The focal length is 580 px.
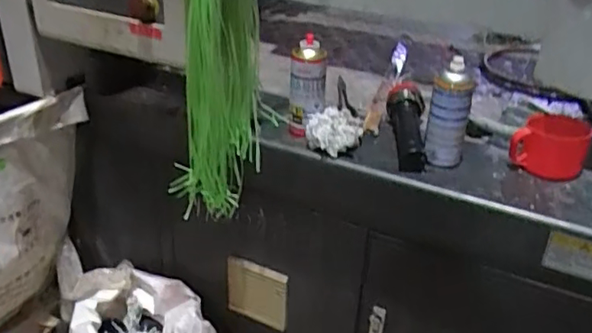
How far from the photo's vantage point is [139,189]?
1325 millimetres

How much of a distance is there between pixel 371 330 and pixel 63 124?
786mm

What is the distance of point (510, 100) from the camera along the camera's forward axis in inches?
48.88

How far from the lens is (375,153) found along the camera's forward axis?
1.025 metres

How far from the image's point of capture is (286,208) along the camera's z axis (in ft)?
3.643

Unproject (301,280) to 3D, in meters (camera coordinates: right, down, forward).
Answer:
(0.011, 0.243, 1.224)

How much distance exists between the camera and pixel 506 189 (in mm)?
912

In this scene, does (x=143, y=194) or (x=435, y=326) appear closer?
(x=435, y=326)

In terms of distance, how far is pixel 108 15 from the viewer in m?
0.966

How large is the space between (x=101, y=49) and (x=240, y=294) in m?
0.606

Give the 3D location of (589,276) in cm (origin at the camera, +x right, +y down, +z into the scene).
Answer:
(44.3, 16.6, 87.0)

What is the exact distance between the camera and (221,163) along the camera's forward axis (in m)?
1.096

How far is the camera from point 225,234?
1262mm

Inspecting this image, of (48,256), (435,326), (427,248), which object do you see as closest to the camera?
(427,248)

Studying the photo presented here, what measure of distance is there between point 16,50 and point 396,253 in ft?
2.988

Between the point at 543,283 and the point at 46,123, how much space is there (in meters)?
1.003

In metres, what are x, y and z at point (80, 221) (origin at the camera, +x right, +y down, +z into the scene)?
(-0.568, 0.144, 1.517)

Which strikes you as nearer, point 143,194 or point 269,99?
point 269,99

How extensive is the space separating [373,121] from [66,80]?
0.636 metres

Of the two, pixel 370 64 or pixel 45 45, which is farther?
pixel 370 64

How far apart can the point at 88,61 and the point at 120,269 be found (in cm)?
54.2

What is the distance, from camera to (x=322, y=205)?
3.459ft

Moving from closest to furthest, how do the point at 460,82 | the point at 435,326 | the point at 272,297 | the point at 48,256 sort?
the point at 460,82
the point at 435,326
the point at 272,297
the point at 48,256
